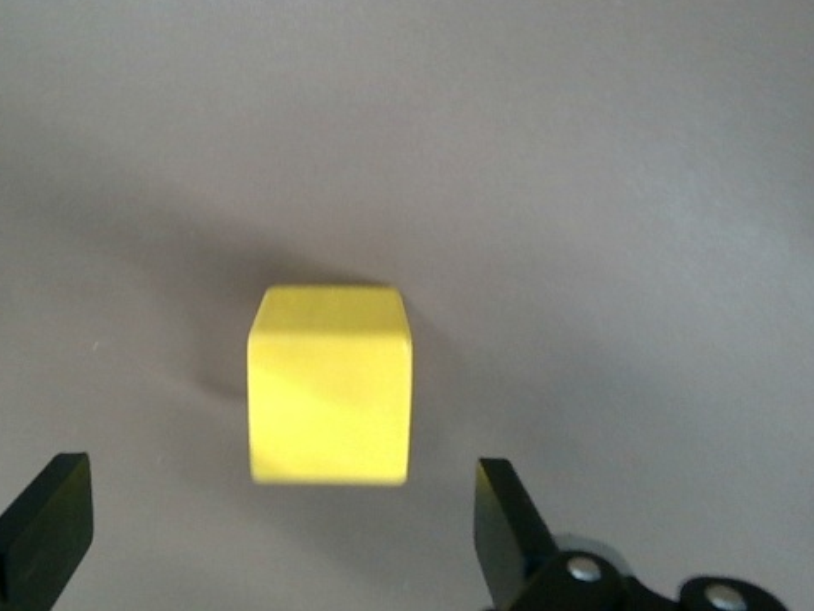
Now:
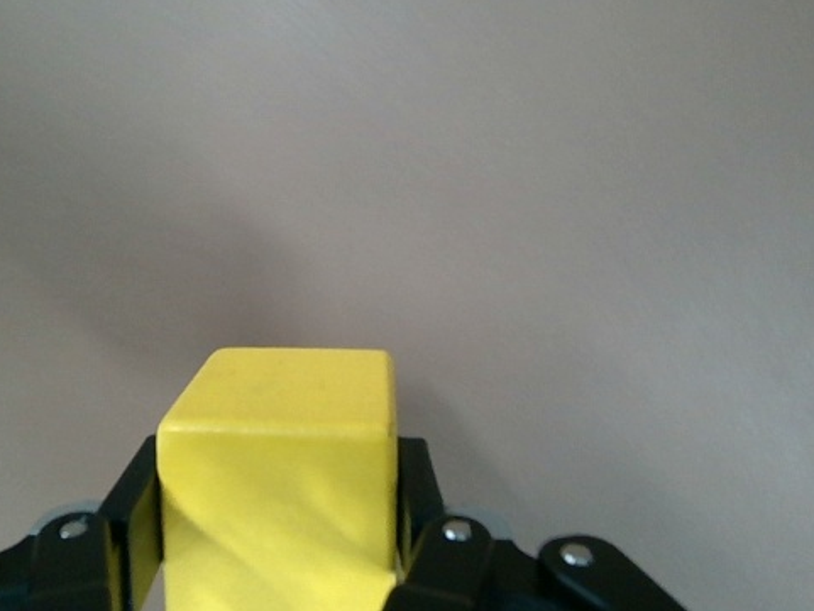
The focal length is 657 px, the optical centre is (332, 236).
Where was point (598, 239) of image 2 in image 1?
[462, 38]
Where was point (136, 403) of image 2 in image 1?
[46, 295]
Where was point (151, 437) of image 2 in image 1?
on the gripper
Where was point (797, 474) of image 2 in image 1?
[683, 231]
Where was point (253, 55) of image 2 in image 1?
out of view
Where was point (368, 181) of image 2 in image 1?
[224, 23]
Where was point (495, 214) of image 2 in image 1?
[356, 32]
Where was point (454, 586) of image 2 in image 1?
on the gripper
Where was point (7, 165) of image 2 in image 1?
out of view
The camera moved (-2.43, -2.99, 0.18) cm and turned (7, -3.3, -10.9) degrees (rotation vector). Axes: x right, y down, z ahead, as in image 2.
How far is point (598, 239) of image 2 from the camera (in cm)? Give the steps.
In image 1: (462, 38)
Lens distortion: small
Without the rotation = (462, 38) rotated by (-7, 3.3, 10.9) degrees = (525, 151)
Parallax in y = 151 - 239 = -88 px
Pixels from centre = 151 - 236 = -85 px
Depth = (focal length * move down - pixels from centre * move ahead) / parallax = (657 * (-2.99) - (-85) * 0.18) / (-88) = (-1964.43 - (-15.3)) / (-88) = -1949.13 / (-88) = 22.1 cm
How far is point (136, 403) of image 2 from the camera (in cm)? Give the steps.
In image 1: (46, 295)
Lens distortion: small
Without the rotation = (46, 295) rotated by (-7, 3.3, 10.9) degrees = (73, 323)
Parallax in y = 323 - 403 = -80 px
Pixels from centre = 323 - 236 = 87 px
Depth = (focal length * move down - pixels from centre * move ahead) / parallax = (657 * (-2.99) - 87 * 0.18) / (-80) = (-1964.43 - 15.66) / (-80) = -1980.09 / (-80) = 24.8 cm
